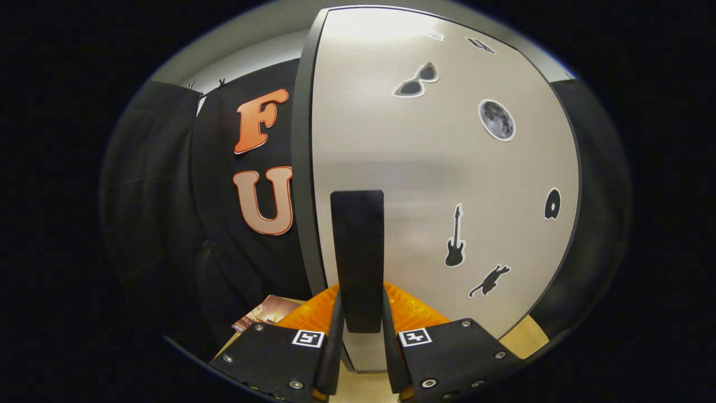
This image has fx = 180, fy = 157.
At what distance from the camera does the surface at (424,210) appear?
14.5 cm.
At which pixel can you see a guitar, and how far away, in centimetres?
(455,238), 14.7 cm
From the surface at (343,204), how far is the dark vertical door handle @ (358,257)?
4.1 cm.
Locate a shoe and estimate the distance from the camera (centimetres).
No shoe in view, so I can't say.
